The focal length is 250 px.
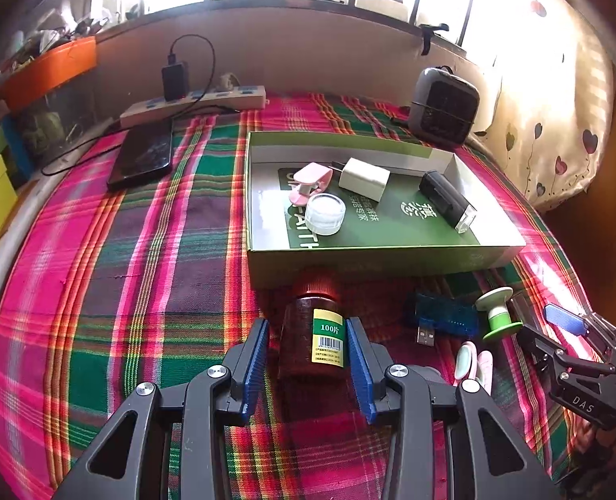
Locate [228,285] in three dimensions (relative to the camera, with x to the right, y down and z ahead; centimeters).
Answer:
(-4.8, 2.2, 14.3)

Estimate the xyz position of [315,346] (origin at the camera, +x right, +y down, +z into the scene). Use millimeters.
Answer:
(3, 40, 97)

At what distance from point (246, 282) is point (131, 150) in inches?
9.29

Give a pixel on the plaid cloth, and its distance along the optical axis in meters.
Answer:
(146,269), 0.141 meters

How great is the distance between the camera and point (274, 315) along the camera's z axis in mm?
134

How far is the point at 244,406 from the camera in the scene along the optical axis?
0.065 m

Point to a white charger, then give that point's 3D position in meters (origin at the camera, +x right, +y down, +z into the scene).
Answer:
(363,179), at (0.047, -0.060, 0.199)

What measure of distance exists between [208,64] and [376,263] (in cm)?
47.9

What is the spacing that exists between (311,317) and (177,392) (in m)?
0.065

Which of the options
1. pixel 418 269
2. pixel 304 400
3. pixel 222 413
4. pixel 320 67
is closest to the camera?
pixel 222 413

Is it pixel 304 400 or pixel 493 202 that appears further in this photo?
pixel 493 202

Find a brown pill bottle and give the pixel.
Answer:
(311,333)

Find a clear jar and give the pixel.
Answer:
(325, 213)

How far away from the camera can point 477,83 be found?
405mm

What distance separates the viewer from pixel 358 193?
213 mm

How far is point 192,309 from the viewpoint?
0.129 meters

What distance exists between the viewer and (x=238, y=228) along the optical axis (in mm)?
173

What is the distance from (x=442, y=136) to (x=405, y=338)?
0.359m

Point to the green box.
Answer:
(385, 259)

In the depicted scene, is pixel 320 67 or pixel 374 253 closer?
pixel 374 253

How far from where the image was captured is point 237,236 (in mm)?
168

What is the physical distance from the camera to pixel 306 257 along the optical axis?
122mm
